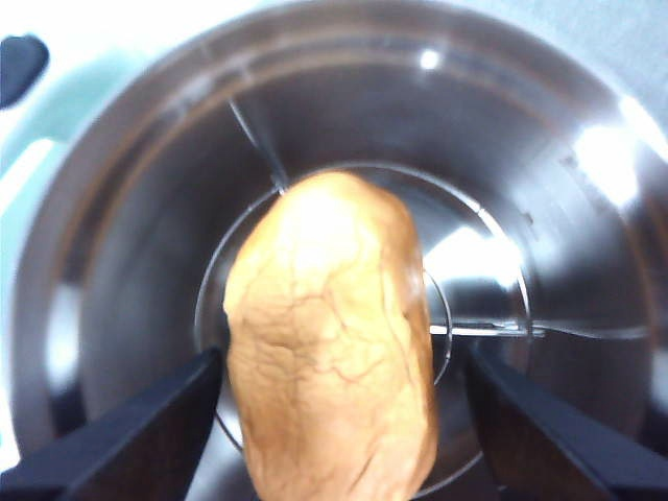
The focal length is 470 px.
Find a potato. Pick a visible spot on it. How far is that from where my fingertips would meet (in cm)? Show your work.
Where the fingertips would meet: pixel (346, 362), depth ≈ 12.3 cm
Potato: pixel (326, 305), depth ≈ 10.3 cm
Forward = object depth − fingertip depth = 10.3 − 12.3 = -2.0 cm
Right of the fingertips ≈ -0.5 cm
Down from the fingertips ≈ -1.7 cm
Total distance = √(forward² + right² + down²) = √((-2.0)² + (-0.5)² + (-1.7)²) = 2.7 cm
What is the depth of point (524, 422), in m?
0.088
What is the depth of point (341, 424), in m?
0.101
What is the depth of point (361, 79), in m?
0.124
